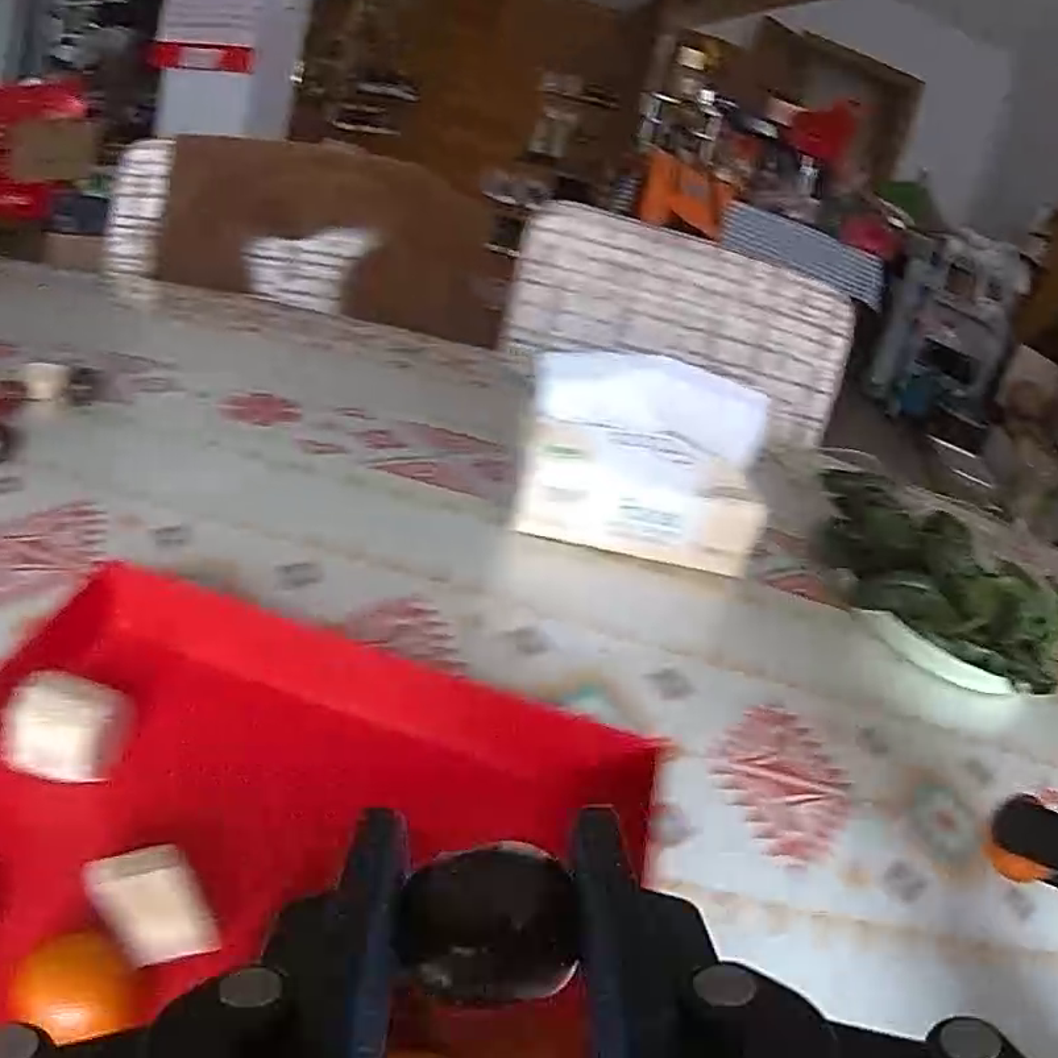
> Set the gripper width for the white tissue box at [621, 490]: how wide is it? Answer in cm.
7.0 centimeters
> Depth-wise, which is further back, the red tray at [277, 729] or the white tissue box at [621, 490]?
the white tissue box
